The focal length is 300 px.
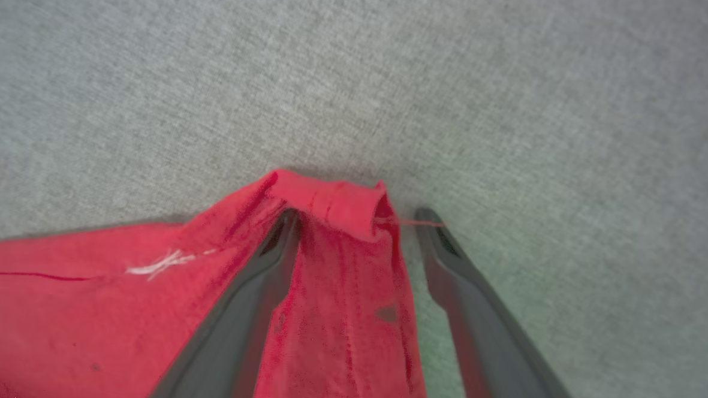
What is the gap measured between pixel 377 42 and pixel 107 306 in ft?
0.399

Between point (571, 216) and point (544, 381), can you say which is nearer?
point (544, 381)

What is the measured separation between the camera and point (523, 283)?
10.1cm

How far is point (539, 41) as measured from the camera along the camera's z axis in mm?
88

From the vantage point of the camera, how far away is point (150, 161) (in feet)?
0.302

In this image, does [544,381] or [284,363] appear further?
[284,363]

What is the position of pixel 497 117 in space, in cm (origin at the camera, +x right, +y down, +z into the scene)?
(4.5, -2.6, 9.1)

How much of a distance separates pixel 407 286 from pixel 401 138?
50mm

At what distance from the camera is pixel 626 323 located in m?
0.106

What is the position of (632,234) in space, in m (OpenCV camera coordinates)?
(0.098, 0.012, 0.099)

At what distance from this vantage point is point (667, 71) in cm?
9.1

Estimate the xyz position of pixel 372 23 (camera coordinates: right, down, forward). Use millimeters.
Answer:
(5, -52, 86)

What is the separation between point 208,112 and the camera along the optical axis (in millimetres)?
89

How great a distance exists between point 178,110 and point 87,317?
0.253ft

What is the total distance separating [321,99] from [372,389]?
0.327 ft

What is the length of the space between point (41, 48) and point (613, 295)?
0.210 m

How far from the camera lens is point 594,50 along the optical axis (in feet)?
0.292

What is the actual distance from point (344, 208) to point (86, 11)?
0.322 ft

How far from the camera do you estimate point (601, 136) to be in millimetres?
93

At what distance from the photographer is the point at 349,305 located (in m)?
0.098
